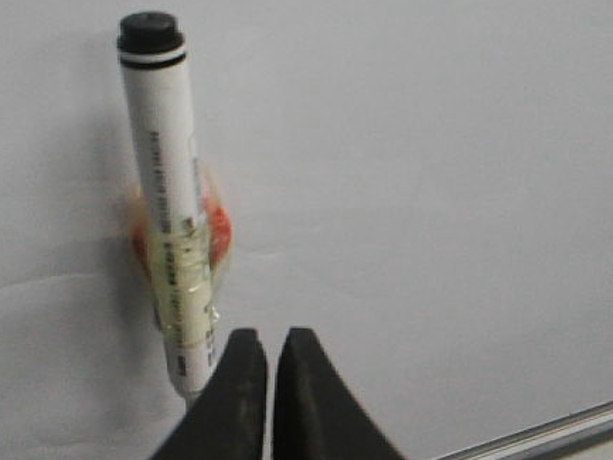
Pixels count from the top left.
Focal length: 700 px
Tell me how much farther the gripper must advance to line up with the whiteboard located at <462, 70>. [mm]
122

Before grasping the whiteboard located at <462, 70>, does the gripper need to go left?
nope

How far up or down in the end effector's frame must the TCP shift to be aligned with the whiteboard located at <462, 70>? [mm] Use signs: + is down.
-27

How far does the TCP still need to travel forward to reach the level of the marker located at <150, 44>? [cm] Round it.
6

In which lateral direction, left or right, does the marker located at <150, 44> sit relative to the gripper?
left

